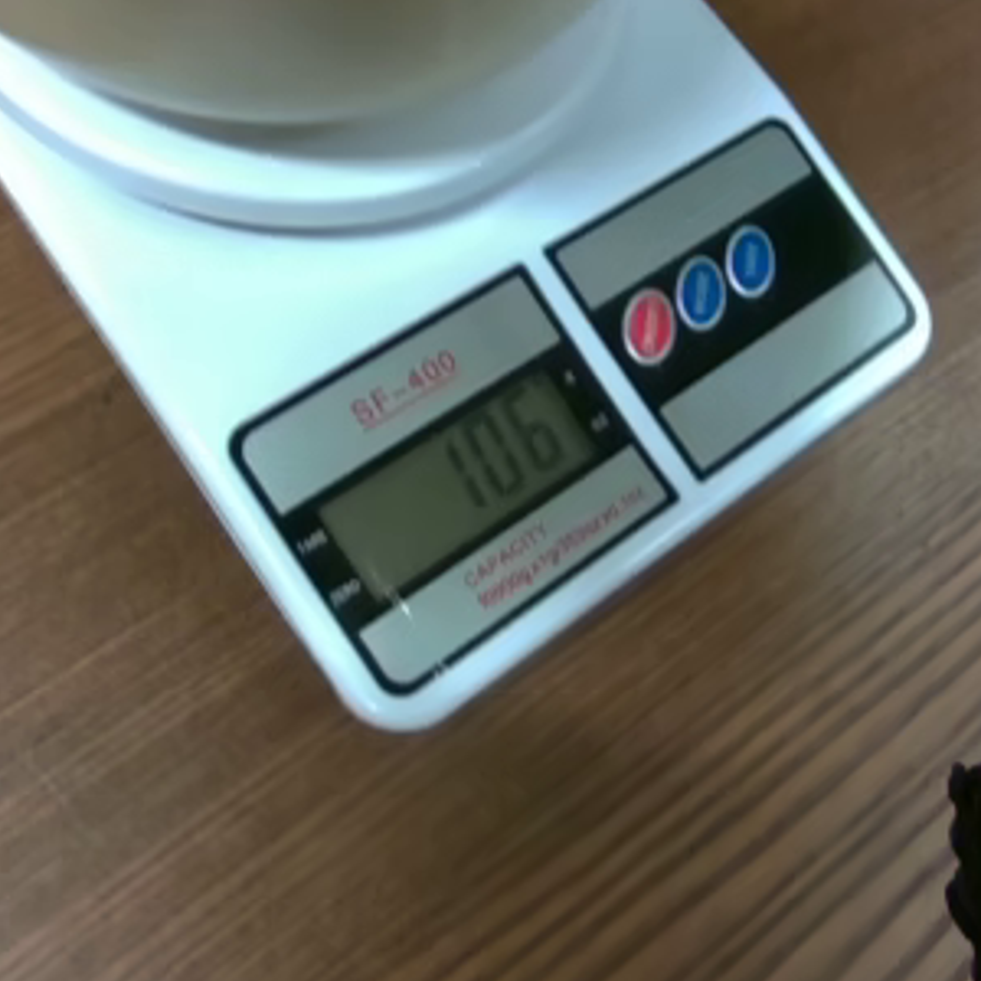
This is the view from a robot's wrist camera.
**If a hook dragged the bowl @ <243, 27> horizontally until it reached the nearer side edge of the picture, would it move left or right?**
left

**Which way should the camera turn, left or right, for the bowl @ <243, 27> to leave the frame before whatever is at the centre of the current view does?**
right

